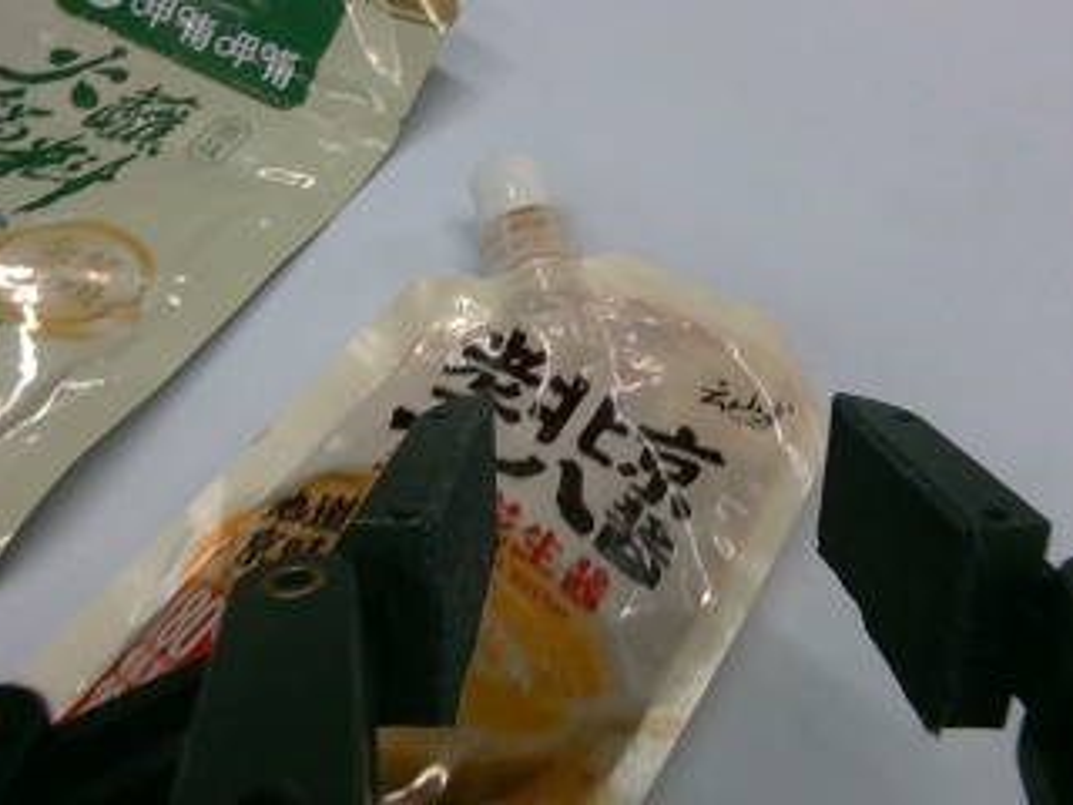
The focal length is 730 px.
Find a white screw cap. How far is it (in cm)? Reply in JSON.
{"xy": [507, 179], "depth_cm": 18.2}
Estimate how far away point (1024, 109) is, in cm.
24.1
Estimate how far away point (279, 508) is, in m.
0.119
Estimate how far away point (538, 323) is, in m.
0.152
